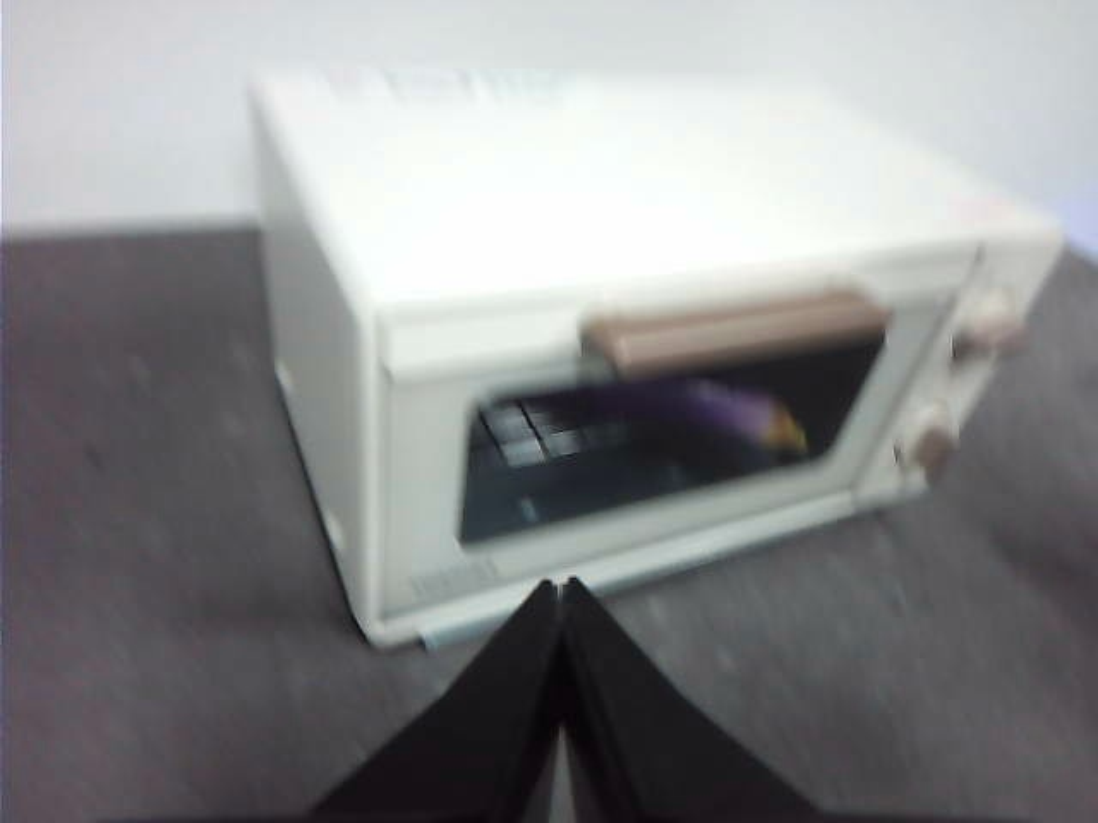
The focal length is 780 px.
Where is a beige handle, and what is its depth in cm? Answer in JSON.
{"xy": [642, 347], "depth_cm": 28.0}
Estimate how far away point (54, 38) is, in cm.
55.4
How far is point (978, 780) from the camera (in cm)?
38.1
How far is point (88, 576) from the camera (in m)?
0.393
